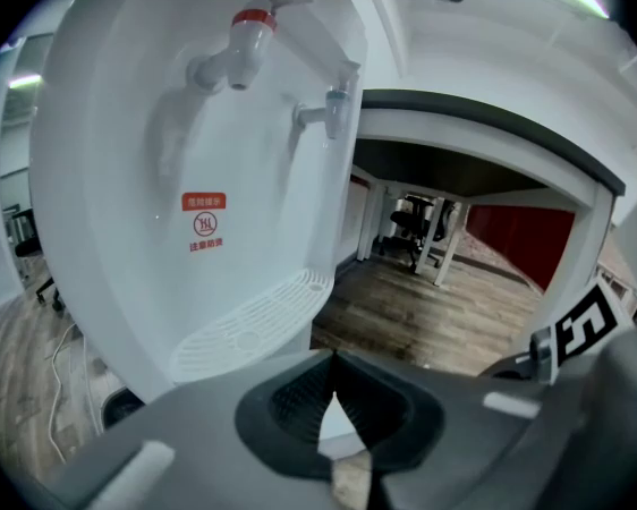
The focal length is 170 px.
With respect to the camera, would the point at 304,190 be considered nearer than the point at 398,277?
Yes

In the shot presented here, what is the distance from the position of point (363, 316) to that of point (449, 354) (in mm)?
447

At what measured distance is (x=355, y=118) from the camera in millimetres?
201

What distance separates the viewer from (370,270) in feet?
4.136

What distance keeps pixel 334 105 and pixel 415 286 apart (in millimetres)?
1234

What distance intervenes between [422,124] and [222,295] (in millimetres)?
344

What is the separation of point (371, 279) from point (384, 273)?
172 mm

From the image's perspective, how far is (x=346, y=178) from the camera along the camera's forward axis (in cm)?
22.8

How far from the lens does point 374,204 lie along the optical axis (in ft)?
4.141

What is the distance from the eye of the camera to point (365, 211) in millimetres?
1289

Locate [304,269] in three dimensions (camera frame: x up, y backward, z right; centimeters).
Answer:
(-2.2, -26.1, -2.2)

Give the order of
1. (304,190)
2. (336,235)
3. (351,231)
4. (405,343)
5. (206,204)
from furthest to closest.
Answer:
1. (351,231)
2. (405,343)
3. (336,235)
4. (304,190)
5. (206,204)

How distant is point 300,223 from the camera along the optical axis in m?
0.220

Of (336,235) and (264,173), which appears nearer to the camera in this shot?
(264,173)

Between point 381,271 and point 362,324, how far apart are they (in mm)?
622

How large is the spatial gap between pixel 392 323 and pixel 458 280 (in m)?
1.032

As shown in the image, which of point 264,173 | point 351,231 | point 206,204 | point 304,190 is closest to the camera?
point 206,204

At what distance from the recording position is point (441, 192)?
959mm

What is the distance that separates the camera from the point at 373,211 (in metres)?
1.285

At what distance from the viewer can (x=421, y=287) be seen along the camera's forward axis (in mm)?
1091

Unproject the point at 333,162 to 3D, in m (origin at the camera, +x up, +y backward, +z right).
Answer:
(0.129, -0.222, 0.020)

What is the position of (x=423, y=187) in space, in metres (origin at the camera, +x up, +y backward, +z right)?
(0.475, -1.023, 0.714)

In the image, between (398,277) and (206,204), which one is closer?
(206,204)
